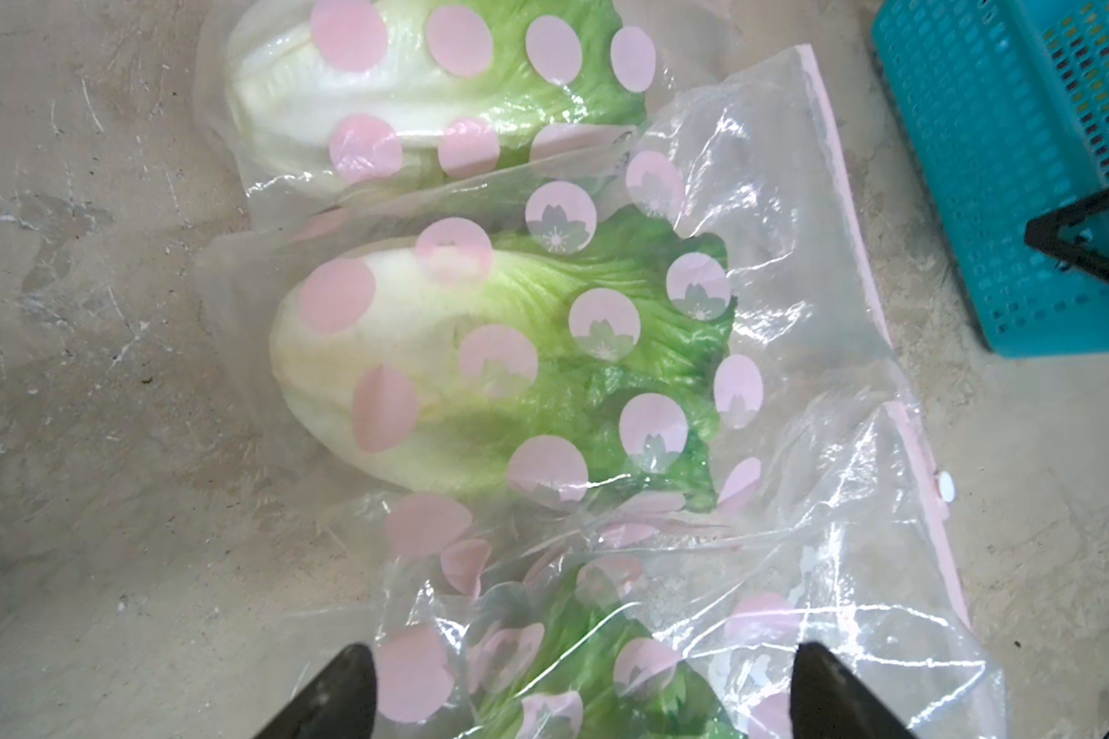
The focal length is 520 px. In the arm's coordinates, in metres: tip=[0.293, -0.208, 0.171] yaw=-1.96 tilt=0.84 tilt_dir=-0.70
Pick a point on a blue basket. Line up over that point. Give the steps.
Blue basket: pixel (1050, 91)
Spot straight below the gripper: (480, 609)
Error right in the picture ≈ 0.311 m
Error up in the picture ≈ 0.272 m
Picture right, in the arm's axes = (cos(yaw), sin(yaw)) = (cos(-1.96), sin(-1.96)) = (-0.379, -0.925)
Picture up, in the arm's axes = (-sin(yaw), cos(yaw)) = (0.925, -0.379)
Move = error right × picture right + error up × picture up = 0.311 × (-0.379, -0.925) + 0.272 × (0.925, -0.379) = (0.134, -0.391) m
Target = tip + move = (0.293, -0.208) + (0.134, -0.391) = (0.427, -0.599) m
Distance to move = √(0.134² + (-0.391)²) = 0.413 m
Lined up before moving (within 0.02 m)? 0.413 ≥ 0.02, so no
